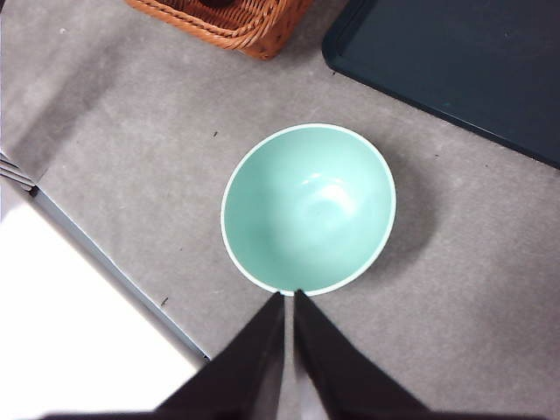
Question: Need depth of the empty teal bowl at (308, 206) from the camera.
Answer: About 31.5 centimetres.

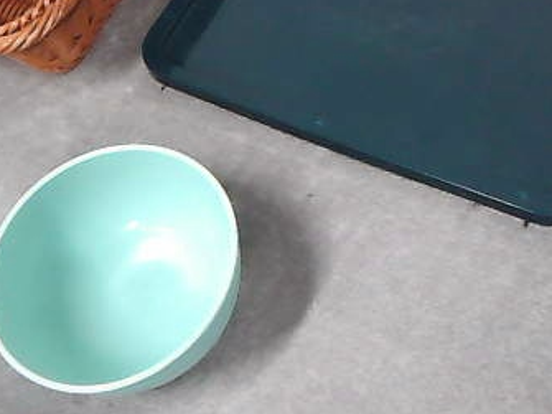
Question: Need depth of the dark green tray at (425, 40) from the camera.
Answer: About 40.8 centimetres.

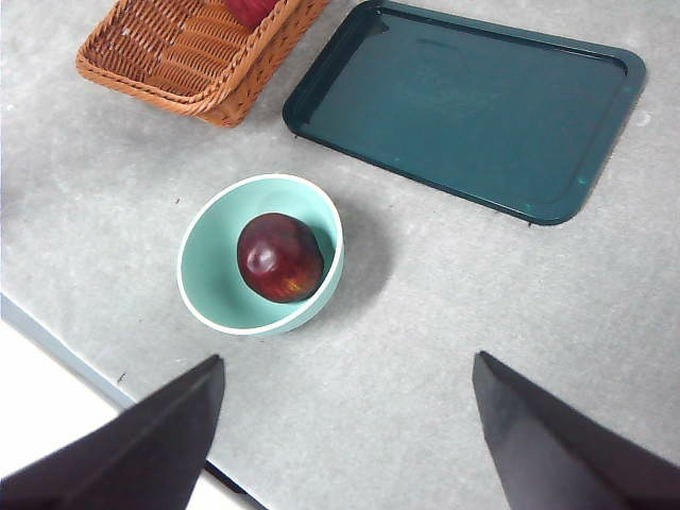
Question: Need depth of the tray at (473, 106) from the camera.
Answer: About 39.4 centimetres.

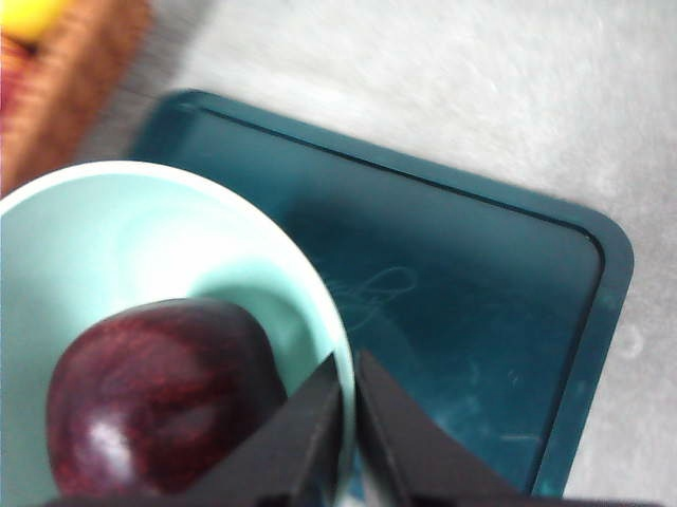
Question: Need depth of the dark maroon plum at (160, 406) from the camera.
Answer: About 10.8 centimetres.

